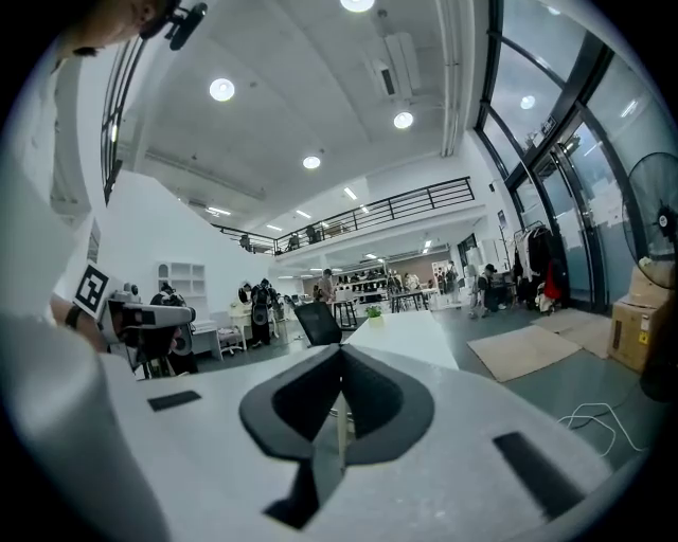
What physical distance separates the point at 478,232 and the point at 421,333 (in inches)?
212.33

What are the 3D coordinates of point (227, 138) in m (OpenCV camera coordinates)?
(-3.646, -4.132, 3.613)

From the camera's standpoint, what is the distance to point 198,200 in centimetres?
588.2

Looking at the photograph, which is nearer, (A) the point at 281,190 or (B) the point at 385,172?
(B) the point at 385,172

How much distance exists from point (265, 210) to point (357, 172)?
5296mm

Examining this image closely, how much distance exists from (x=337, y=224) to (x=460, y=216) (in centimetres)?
416.2

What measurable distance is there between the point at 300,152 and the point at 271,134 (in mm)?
1215

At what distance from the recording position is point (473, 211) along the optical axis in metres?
3.59

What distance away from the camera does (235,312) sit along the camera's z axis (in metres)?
3.21

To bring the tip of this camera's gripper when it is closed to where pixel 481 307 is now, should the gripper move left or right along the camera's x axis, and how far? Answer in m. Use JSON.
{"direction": "right", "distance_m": 3.499}

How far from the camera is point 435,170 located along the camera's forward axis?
4230mm

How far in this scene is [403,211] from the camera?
4.72 metres

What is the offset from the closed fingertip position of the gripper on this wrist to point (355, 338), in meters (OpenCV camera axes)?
(0.108, 0.440, 0.927)

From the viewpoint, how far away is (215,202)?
21.077 ft

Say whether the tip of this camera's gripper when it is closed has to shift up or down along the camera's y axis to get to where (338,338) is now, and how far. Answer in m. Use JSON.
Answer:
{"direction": "down", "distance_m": 0.676}

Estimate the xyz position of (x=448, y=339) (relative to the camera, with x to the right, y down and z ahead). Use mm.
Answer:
(1718, 1163, 2120)

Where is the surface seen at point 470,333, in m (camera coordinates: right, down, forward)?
(2.084, 1.084, 2.015)

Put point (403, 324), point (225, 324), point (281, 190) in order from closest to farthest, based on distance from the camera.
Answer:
point (403, 324), point (225, 324), point (281, 190)

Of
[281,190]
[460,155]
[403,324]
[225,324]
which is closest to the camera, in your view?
[403,324]

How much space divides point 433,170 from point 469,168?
3.787 ft

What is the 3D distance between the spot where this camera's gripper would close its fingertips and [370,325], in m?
1.25

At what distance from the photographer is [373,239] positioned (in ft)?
16.37

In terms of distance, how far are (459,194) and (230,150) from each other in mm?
7609

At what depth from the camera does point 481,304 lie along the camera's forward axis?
10.473 ft

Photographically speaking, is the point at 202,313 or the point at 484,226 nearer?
the point at 202,313

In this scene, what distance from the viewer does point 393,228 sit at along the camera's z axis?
4.69 m
